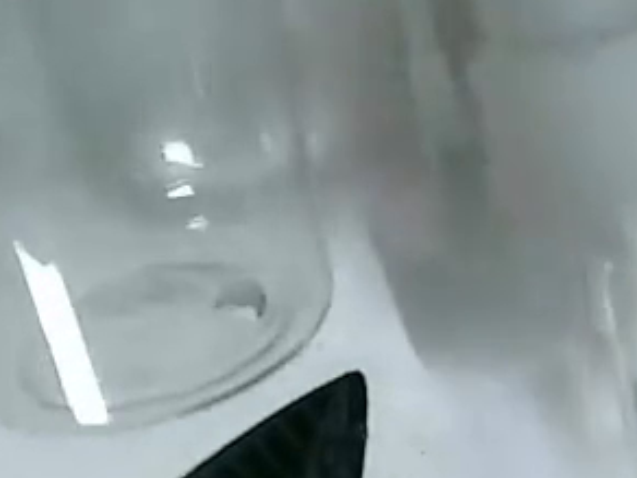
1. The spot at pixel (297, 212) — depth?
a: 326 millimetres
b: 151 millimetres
b: 151 millimetres
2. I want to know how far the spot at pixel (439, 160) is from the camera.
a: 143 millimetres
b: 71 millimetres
a: 143 millimetres
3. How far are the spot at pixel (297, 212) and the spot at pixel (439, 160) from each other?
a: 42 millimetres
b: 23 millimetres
b: 23 millimetres
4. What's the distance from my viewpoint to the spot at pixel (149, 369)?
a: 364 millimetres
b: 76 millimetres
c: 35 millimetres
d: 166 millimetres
d: 166 millimetres
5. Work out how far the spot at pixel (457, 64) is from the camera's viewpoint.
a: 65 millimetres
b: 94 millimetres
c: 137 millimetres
c: 137 millimetres
